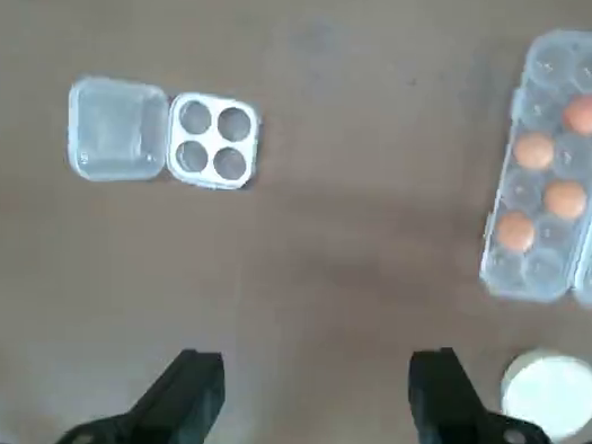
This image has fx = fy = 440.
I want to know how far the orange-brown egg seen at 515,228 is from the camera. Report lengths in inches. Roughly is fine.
20 inches.
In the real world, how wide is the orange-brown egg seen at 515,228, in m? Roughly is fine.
0.04 metres.
